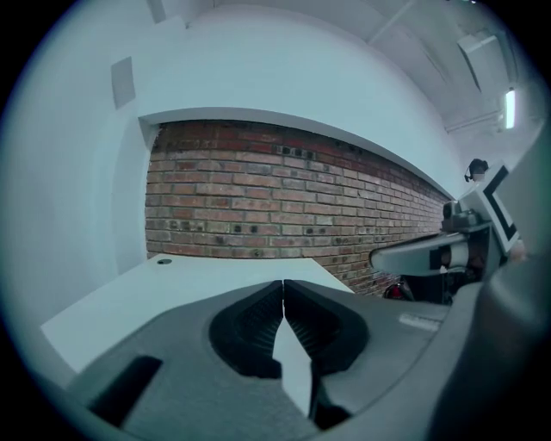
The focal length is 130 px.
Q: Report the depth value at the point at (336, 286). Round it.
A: 16 in
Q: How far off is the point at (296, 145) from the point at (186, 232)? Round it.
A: 28 in
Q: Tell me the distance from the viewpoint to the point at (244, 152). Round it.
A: 23 in
